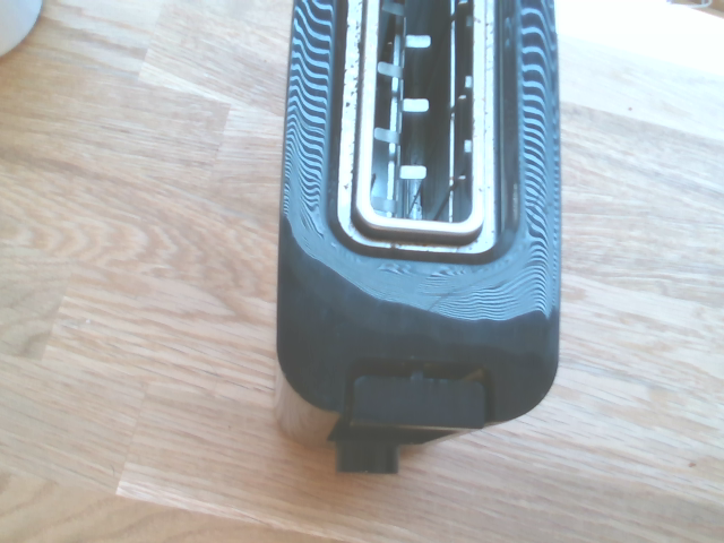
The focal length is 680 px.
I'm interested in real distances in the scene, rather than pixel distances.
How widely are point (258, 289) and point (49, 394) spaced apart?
0.11 meters

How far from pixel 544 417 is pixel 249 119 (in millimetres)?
218

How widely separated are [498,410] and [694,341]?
0.23 meters

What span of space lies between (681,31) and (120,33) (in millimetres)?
324

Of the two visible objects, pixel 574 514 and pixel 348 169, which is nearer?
pixel 348 169

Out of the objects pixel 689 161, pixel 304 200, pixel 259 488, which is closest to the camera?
pixel 304 200

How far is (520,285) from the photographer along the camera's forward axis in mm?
191

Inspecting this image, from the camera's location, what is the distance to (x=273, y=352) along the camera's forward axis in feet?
1.11

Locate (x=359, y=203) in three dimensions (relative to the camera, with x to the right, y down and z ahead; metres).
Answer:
(-0.001, -0.017, 0.191)

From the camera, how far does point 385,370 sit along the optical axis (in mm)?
184

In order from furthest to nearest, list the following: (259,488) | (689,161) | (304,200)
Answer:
(689,161) → (259,488) → (304,200)

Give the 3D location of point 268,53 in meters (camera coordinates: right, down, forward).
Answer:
(-0.052, -0.117, 0.380)

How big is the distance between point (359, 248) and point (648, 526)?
0.24 metres

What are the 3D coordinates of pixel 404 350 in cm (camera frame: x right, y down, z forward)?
(1.1, 2.3, 18.2)

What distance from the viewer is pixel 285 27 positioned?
38.5 centimetres

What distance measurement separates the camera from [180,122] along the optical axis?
36.3cm

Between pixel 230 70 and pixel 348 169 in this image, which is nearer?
pixel 348 169

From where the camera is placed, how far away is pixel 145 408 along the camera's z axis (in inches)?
12.77

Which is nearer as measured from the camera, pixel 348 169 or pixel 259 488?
pixel 348 169

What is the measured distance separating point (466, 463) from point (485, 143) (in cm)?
18.6

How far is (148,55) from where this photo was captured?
37.1cm

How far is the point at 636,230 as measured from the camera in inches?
14.87

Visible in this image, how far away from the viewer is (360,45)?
20.4 centimetres
